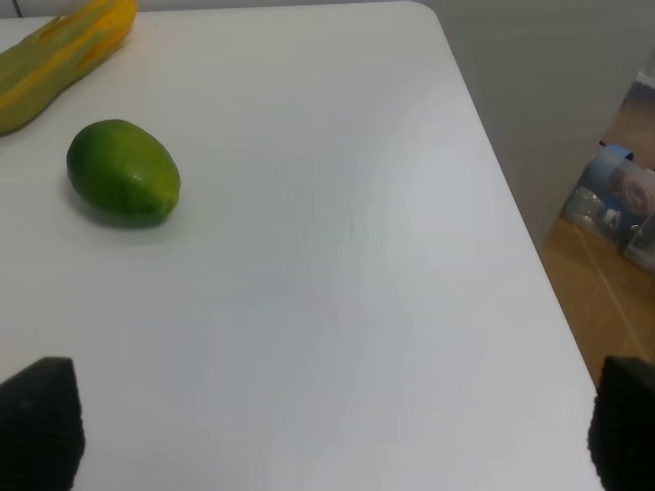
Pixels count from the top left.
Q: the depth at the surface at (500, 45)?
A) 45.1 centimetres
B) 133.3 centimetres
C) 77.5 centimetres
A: C) 77.5 centimetres
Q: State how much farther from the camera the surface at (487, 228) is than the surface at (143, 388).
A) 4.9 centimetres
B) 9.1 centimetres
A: B) 9.1 centimetres
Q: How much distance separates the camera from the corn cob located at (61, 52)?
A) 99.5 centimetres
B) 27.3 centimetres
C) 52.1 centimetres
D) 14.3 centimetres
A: C) 52.1 centimetres
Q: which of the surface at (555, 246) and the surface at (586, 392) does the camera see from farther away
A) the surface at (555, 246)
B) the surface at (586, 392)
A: A) the surface at (555, 246)
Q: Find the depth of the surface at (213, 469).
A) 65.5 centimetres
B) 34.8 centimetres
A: B) 34.8 centimetres
